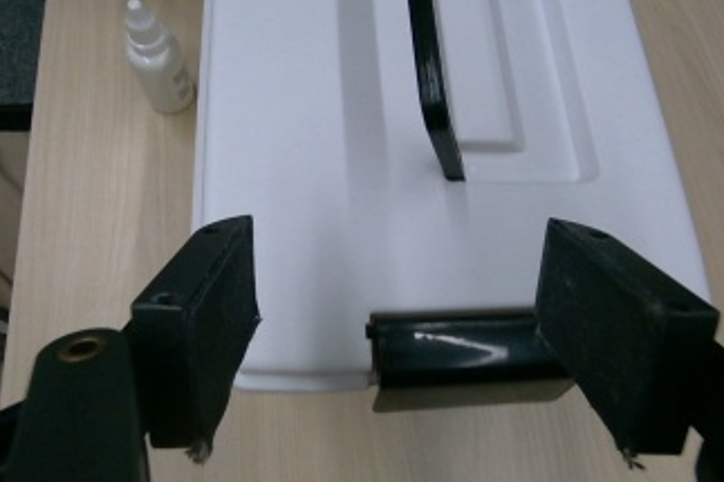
| estimated depth of the bottle near 153,50 | 0.273 m |
| the bottle near 153,50 span across | 0.028 m |
